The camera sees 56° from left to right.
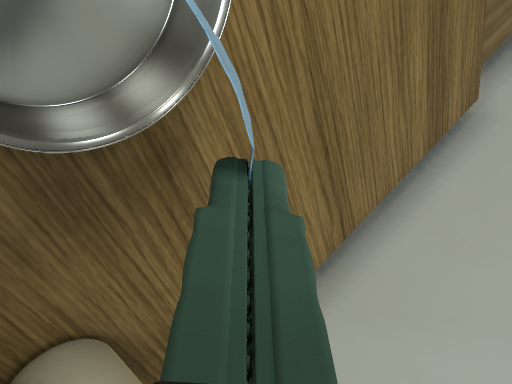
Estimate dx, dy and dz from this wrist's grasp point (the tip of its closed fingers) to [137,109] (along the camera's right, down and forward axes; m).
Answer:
(-0.053, -0.035, 0.059)

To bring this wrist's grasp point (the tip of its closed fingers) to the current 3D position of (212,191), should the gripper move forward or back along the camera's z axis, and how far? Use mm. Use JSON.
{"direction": "back", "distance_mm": 26}

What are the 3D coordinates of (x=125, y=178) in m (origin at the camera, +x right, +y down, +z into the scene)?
(-0.076, -0.008, 0.278)

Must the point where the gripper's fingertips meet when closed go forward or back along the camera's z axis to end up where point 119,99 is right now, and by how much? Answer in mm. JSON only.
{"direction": "forward", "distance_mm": 63}

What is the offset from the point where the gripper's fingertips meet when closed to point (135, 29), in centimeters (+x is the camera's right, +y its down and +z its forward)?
(-5.6, -7.5, 6.5)

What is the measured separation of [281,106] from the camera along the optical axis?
346 millimetres

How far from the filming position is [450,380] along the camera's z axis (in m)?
0.398

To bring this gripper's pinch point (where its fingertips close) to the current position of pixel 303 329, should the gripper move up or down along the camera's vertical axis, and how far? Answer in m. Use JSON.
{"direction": "down", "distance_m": 0.030}

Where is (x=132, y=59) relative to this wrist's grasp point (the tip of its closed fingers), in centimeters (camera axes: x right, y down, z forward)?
(-5.8, -6.2, 7.0)

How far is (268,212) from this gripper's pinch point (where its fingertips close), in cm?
4.0

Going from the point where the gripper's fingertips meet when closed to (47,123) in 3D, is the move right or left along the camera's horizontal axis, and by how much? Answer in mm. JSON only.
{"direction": "left", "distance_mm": 87}

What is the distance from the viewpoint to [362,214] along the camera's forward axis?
50.0cm

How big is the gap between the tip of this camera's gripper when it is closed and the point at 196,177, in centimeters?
15.3

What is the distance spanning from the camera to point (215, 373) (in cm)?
7.9

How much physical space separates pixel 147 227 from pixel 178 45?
0.120 meters

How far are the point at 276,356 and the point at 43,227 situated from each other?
20.7cm

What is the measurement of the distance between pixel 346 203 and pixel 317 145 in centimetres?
9.5

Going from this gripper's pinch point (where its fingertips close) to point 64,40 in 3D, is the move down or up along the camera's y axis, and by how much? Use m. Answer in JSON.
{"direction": "up", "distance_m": 0.063}

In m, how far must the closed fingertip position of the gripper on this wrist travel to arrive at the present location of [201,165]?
0.151

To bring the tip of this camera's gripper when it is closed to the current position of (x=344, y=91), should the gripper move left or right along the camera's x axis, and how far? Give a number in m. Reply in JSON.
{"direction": "right", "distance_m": 0.075}
